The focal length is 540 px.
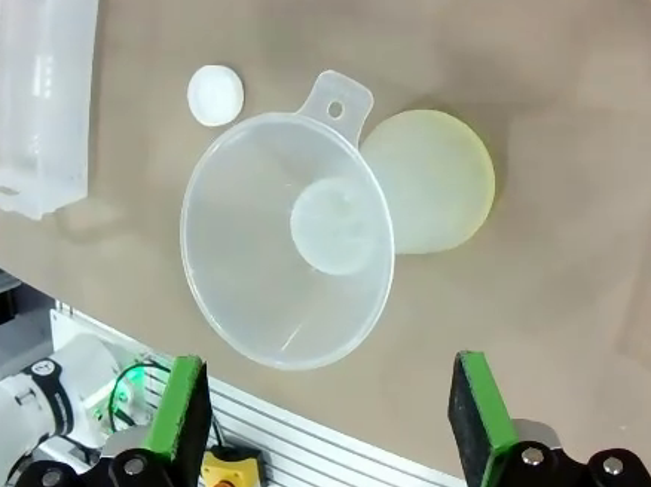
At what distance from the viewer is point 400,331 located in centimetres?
43.7

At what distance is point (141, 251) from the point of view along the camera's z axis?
548mm

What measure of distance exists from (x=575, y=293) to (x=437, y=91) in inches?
7.09

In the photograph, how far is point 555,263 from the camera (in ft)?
1.208

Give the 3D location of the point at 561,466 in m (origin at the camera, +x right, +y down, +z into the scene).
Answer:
(0.047, 0.045, 0.094)

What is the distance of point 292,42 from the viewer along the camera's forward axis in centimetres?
41.5

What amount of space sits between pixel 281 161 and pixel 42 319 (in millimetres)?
2493

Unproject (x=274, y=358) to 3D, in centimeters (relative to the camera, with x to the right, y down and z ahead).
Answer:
(-2.0, 4.6, 21.0)

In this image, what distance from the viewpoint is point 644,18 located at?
29.7cm

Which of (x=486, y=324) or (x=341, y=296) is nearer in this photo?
(x=341, y=296)

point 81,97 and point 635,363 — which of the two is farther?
point 81,97

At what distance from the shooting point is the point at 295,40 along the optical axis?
0.413m

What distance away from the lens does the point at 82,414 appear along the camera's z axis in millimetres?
756

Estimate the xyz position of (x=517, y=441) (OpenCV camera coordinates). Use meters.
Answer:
(0.040, 0.041, 0.101)

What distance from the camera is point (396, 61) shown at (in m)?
0.383

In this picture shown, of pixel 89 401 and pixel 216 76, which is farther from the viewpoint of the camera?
pixel 89 401

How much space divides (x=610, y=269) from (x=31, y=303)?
99.67 inches

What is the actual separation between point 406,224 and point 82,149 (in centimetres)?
36.7

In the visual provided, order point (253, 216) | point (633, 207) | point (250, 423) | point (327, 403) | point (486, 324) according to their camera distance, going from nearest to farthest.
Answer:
point (253, 216) < point (633, 207) < point (486, 324) < point (327, 403) < point (250, 423)

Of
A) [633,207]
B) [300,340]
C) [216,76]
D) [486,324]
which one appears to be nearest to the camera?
[300,340]

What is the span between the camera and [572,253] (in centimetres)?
36.0

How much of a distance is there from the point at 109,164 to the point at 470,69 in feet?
1.253

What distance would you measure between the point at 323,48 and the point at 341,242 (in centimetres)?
21.6
